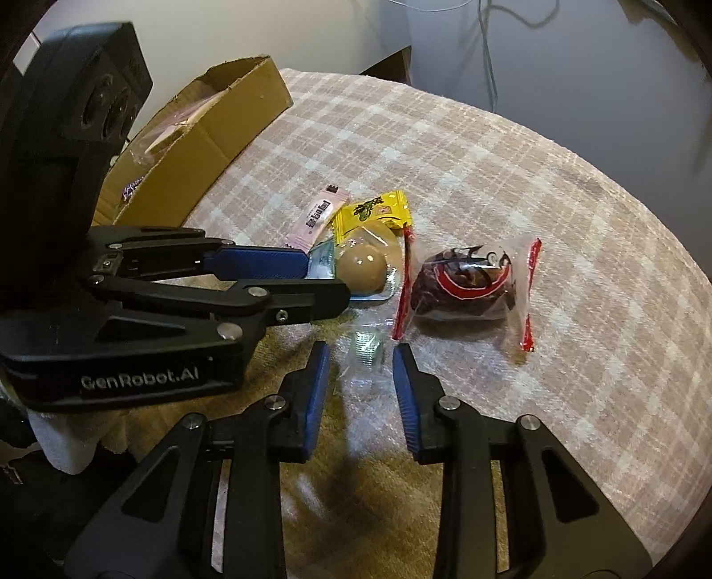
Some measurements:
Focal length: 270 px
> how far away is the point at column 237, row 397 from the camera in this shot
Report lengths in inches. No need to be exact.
5
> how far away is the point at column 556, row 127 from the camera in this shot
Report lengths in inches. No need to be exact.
16
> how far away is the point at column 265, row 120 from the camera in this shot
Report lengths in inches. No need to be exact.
9
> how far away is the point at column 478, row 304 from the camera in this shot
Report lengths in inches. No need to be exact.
4
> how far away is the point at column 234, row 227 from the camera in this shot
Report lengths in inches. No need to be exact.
7
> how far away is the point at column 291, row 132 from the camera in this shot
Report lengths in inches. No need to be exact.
9
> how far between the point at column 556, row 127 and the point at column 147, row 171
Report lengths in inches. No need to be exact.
29
